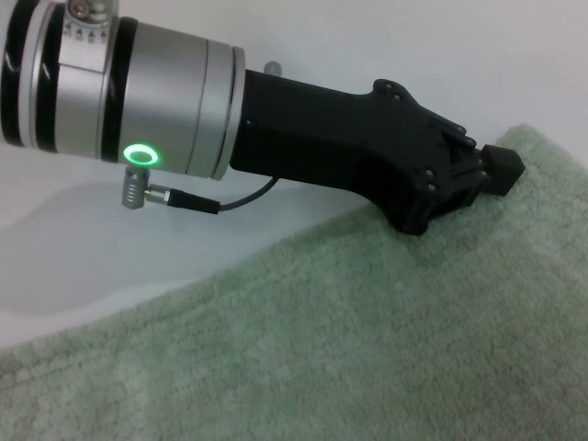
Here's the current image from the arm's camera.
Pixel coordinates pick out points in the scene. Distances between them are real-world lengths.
As the crow flies, point x=499, y=168 to point x=59, y=404 is 224 mm.
In this image, point x=143, y=237 is behind point x=13, y=124 by roughly 109 mm.
From the viewpoint of this photo, point x=489, y=401 is 218 mm away.
The scene depth at point x=157, y=427 is 224 mm.
The scene depth at point x=59, y=404 is 235 mm.
The distance between the lens and point x=128, y=356 is 247 mm.
The distance between the lens and point x=499, y=168 is 270 mm.
